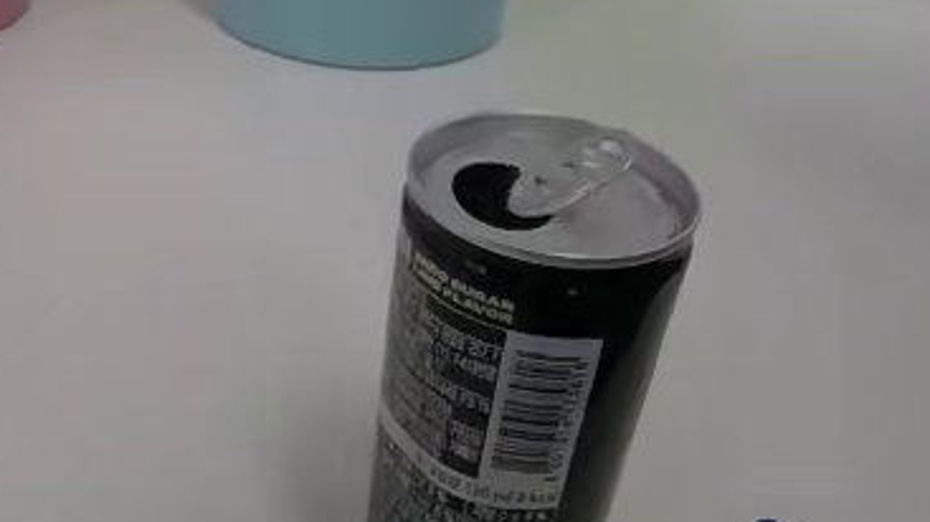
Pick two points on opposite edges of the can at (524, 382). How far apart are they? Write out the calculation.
Actual span ≈ 4.9 cm
Edge pixels: (385, 365), (644, 397)
Apparent span = √((644 − 385)² + (397 − 365)²) = 261 px
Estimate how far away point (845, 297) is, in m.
0.336
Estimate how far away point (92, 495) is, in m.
0.242
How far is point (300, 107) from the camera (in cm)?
43.1
